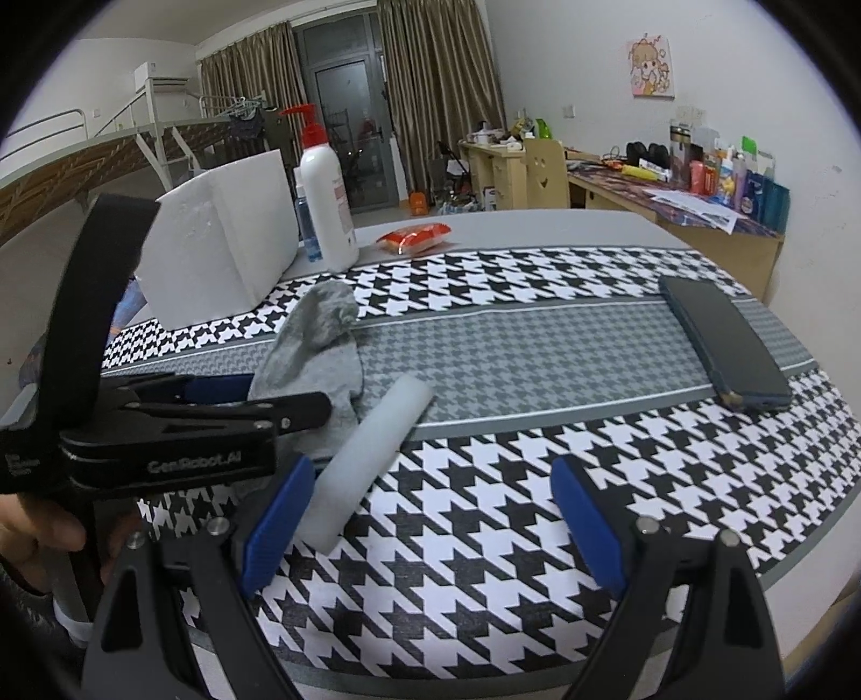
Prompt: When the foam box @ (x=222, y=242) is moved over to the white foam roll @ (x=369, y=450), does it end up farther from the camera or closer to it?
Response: Closer

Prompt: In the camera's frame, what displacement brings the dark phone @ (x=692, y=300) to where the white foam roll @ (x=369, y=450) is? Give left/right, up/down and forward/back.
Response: Left: 0.252 meters / down: 0.097 meters / back: 0.059 meters

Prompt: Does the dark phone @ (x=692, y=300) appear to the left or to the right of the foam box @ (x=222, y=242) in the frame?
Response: Right

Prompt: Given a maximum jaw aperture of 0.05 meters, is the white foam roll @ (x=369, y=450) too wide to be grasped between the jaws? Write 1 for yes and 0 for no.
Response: 0

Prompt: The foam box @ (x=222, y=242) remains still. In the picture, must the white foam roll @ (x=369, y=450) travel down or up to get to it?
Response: Up

